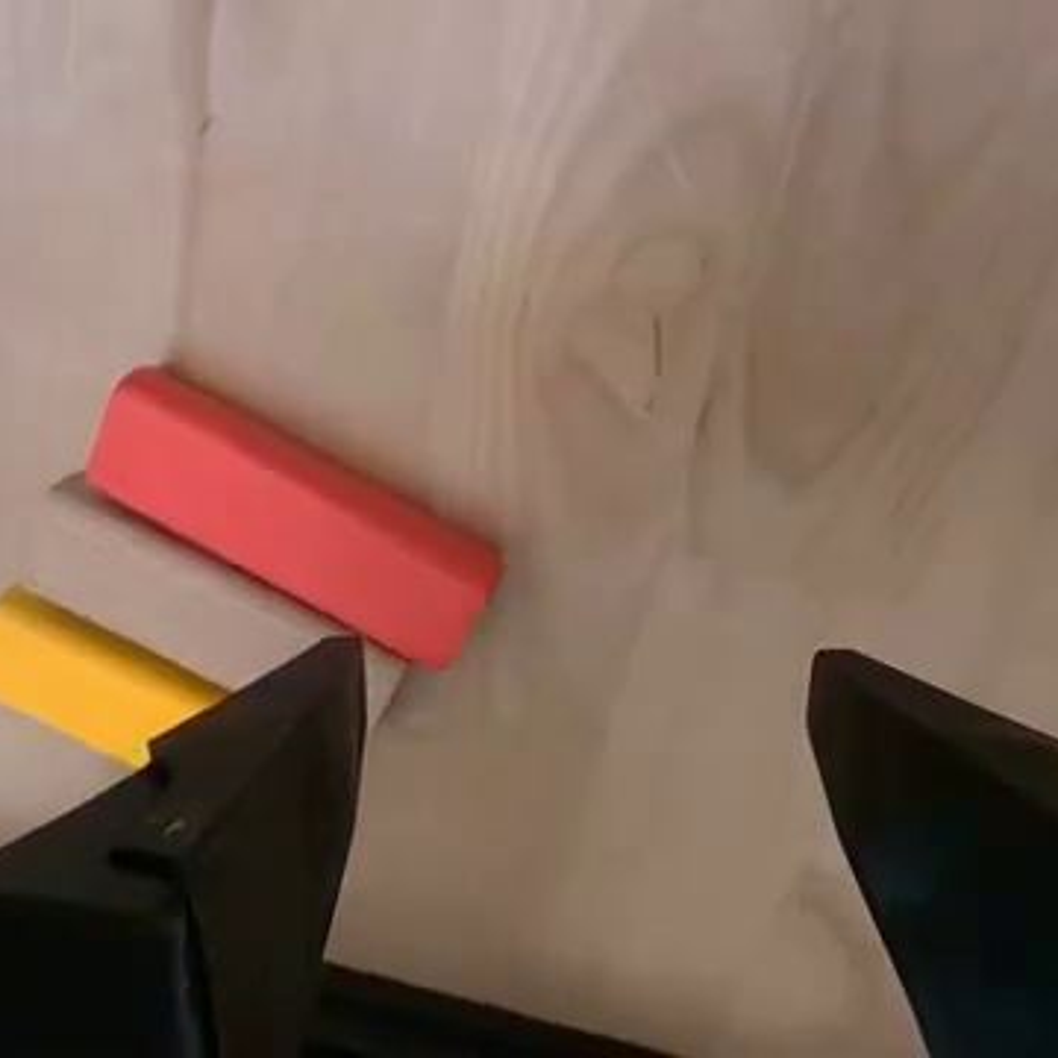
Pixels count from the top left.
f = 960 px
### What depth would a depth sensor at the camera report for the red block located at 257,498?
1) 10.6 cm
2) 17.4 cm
2

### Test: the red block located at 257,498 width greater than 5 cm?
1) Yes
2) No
2

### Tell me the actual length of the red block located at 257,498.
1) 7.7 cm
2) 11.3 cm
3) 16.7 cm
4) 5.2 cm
1

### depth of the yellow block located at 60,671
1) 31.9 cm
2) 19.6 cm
2

